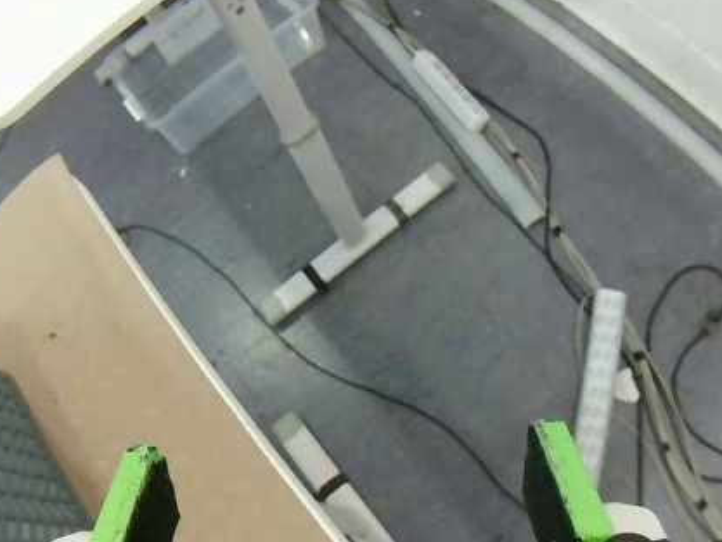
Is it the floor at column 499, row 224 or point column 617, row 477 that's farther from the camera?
the floor at column 499, row 224
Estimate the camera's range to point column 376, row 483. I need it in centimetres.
approximately 119 cm
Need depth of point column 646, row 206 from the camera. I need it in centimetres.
approximately 126 cm
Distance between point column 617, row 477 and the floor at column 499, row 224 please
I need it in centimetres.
approximately 58 cm
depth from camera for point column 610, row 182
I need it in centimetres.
approximately 130 cm
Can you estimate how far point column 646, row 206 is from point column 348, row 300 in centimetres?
approximately 68 cm
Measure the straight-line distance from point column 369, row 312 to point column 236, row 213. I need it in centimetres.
approximately 42 cm
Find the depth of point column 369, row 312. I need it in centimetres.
approximately 132 cm
